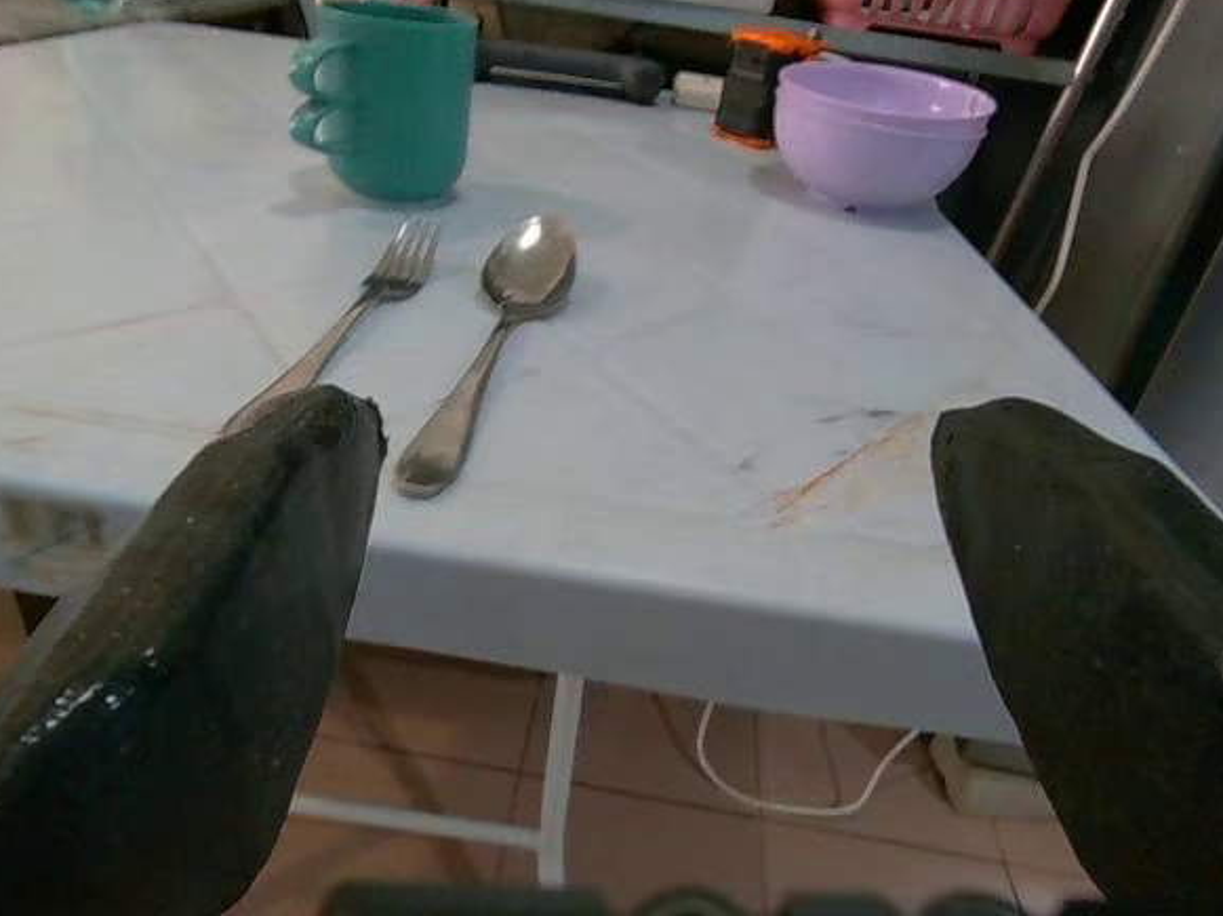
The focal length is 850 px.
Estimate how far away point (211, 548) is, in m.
0.06
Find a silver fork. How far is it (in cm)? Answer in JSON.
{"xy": [403, 272], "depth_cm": 35.9}
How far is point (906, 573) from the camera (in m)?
0.23
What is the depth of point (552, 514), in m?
0.24
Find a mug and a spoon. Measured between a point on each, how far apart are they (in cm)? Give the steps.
Mug: at (384, 74), depth ~ 40.1 cm
Spoon: at (533, 264), depth ~ 35.4 cm
Offset across the image ~ 12.3 cm
Depth offset = 40.1 - 35.4 = 4.7 cm
Distance = sqrt(offset across the image**2 + depth offset**2) = sqrt(12.3**2 + 4.7**2) = 13.2 cm
